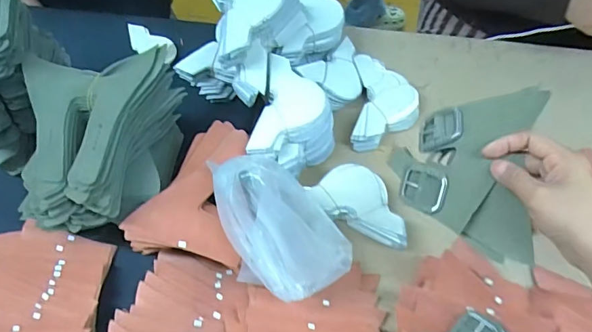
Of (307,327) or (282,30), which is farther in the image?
(282,30)

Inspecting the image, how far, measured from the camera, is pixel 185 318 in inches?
20.76

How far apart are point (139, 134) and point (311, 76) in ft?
0.882

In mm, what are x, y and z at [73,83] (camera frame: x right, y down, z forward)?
(-272, -102, 538)

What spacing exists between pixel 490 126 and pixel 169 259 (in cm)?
40.6

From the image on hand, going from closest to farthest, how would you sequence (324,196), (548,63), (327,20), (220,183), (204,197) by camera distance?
(220,183), (204,197), (324,196), (327,20), (548,63)

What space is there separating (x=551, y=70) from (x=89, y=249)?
78.4 centimetres

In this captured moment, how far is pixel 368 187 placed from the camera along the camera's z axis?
0.614 m

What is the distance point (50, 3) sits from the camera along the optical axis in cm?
111.1

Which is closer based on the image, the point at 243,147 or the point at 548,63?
the point at 243,147

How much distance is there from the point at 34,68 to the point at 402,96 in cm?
51.1

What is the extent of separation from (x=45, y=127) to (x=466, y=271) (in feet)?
1.707

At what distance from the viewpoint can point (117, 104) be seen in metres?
0.515

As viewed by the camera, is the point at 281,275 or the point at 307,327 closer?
the point at 281,275

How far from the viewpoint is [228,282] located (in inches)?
22.78

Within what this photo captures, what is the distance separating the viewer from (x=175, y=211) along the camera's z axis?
531 millimetres

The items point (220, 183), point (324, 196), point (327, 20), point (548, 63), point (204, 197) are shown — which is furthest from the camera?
point (548, 63)

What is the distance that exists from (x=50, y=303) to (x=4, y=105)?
26.4 cm

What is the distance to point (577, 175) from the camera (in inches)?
13.62

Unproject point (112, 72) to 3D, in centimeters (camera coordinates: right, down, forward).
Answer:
(-23.3, -11.8, 55.6)

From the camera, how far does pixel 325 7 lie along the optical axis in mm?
702

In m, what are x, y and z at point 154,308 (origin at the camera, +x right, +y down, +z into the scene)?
(-0.168, 0.169, 0.522)

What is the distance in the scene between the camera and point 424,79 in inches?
30.79
